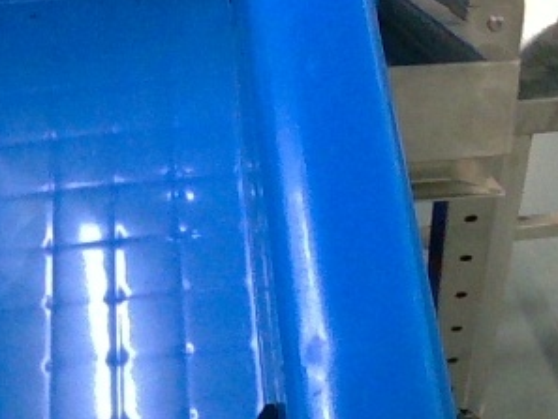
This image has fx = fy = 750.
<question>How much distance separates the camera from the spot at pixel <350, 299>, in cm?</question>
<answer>8.2 centimetres.</answer>
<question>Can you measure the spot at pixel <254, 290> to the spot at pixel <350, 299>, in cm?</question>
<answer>16.3 centimetres.</answer>
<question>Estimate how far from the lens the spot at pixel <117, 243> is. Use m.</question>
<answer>0.255 metres.</answer>
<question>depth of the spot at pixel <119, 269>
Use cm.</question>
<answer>25.2 centimetres.</answer>
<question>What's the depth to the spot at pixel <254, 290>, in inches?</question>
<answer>9.6 inches.</answer>
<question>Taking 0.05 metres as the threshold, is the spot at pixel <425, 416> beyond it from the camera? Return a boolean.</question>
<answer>True</answer>
